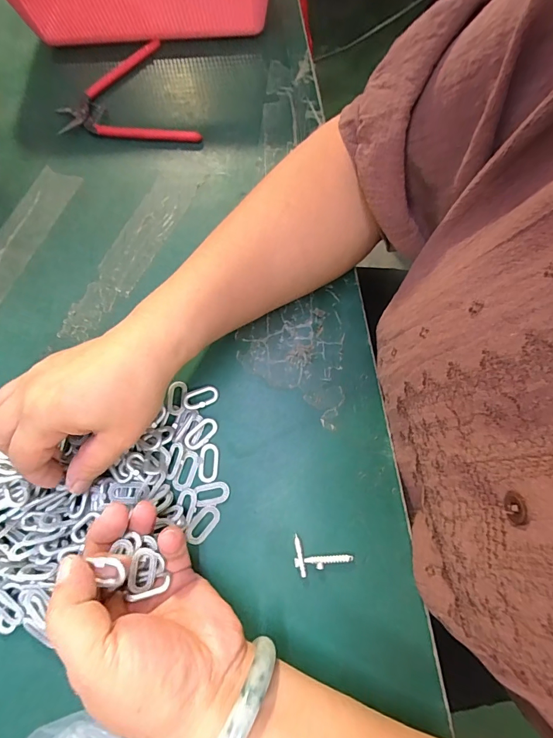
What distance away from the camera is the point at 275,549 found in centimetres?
25.3

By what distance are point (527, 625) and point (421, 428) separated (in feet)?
0.32

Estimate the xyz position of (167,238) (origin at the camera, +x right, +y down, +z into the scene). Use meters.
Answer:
(-0.096, -0.115, 0.333)

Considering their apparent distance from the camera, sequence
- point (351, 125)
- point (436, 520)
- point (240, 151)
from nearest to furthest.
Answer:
point (436, 520) → point (351, 125) → point (240, 151)

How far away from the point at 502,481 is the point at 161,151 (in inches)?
15.12

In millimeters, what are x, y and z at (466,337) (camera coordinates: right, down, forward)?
(92, -16, 185)

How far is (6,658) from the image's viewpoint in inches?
9.52

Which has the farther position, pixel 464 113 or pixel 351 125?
pixel 351 125

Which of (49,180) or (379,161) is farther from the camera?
(49,180)

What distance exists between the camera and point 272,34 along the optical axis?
398mm

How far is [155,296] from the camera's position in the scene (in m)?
0.24

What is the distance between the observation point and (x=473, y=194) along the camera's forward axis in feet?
0.64

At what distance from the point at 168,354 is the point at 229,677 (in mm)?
166

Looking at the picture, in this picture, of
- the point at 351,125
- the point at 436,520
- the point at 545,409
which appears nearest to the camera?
the point at 545,409

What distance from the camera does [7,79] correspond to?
15.40 inches

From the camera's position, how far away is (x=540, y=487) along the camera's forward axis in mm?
161

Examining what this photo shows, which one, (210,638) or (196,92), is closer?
(210,638)

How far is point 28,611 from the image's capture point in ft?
0.79

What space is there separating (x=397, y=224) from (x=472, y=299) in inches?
3.27

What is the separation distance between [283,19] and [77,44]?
0.721 ft

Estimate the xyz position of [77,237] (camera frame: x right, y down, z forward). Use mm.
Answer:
(-175, -116, 334)

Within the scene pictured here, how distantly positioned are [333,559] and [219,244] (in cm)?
21.7

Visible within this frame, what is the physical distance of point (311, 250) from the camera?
0.26 metres
